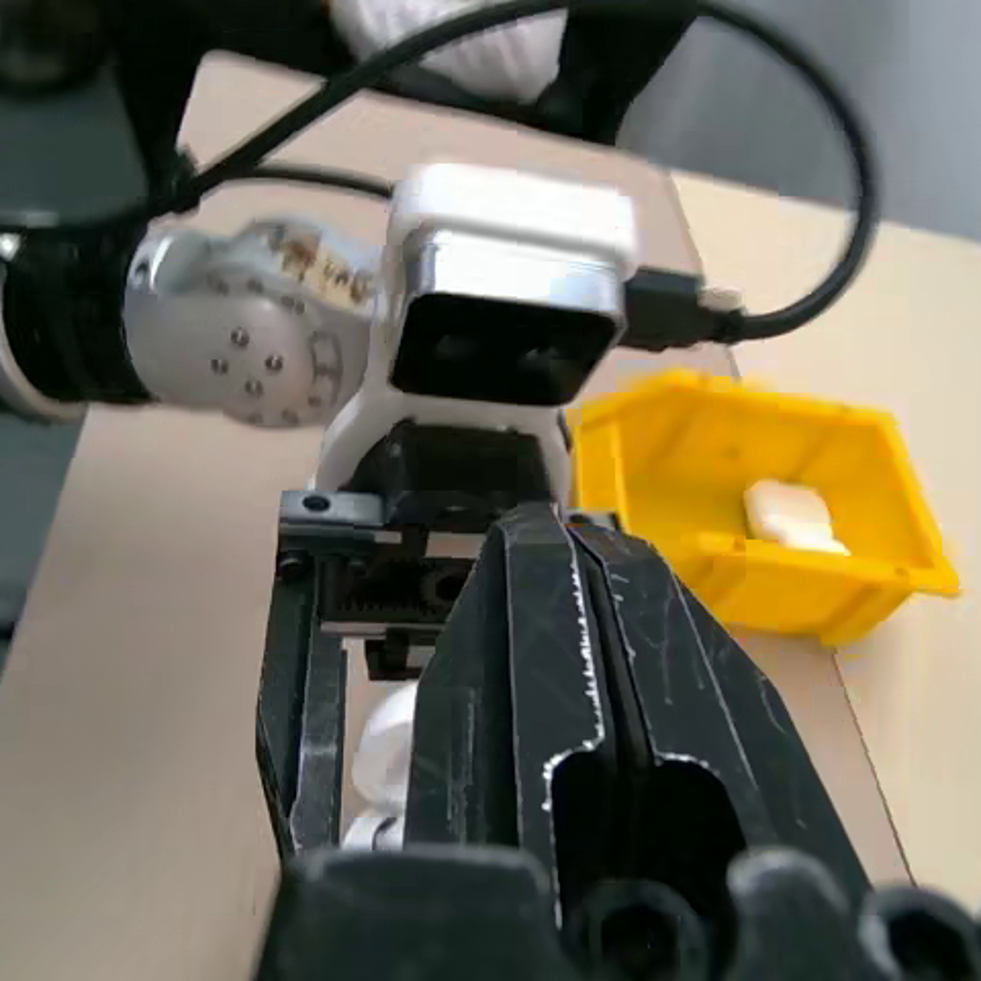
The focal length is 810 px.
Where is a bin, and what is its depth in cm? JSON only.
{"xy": [681, 481], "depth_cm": 45.5}
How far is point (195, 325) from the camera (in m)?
0.240
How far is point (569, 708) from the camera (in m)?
0.061
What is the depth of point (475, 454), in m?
0.173
